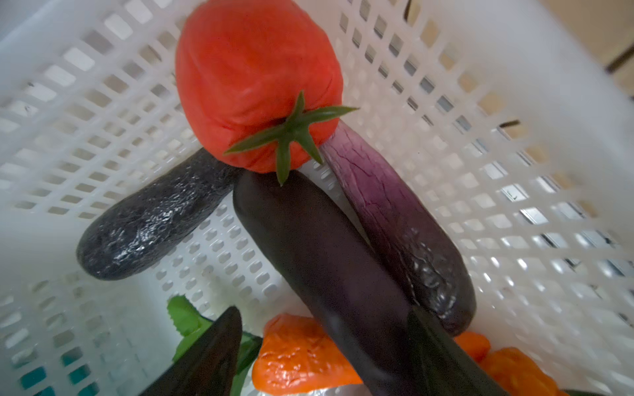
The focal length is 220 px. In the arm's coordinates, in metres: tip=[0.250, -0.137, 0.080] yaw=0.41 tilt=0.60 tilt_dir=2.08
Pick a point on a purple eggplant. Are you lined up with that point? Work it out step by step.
Purple eggplant: at (421, 259)
Spot straight below the gripper: (323, 311)
Gap right in the picture: about 0.049 m
Gap up in the picture: about 0.020 m
Picture right, in the arm's axes = (cos(yaw), sin(yaw)) = (cos(0.41), sin(0.41)) = (0.917, 0.399)
Picture up, in the arm's axes = (-sin(yaw), cos(yaw)) = (-0.399, 0.917)
Move = gap right * picture right + gap up * picture up = 0.049 * (0.917, 0.399) + 0.020 * (-0.399, 0.917) = (0.037, 0.038) m
New position = tip + move = (0.250, -0.137) + (0.037, 0.038) = (0.287, -0.099) m
Length of the move = sqrt(0.037^2 + 0.038^2) = 0.053 m
Lined up (within 0.02 m)? 0.053 >= 0.02, so no
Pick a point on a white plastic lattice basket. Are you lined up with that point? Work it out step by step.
White plastic lattice basket: at (527, 190)
Spot straight below the gripper: (323, 311)
Gap right in the picture: about 0.078 m
Gap up in the picture: about 0.048 m
Picture right, in the arm's axes = (cos(yaw), sin(yaw)) = (cos(0.41), sin(0.41)) = (0.917, 0.399)
Picture up, in the arm's axes = (-sin(yaw), cos(yaw)) = (-0.399, 0.917)
Move = gap right * picture right + gap up * picture up = 0.078 * (0.917, 0.399) + 0.048 * (-0.399, 0.917) = (0.052, 0.075) m
New position = tip + move = (0.250, -0.137) + (0.052, 0.075) = (0.302, -0.062) m
Length of the move = sqrt(0.052^2 + 0.075^2) = 0.091 m
Lined up (within 0.02 m)? 0.091 >= 0.02, so no
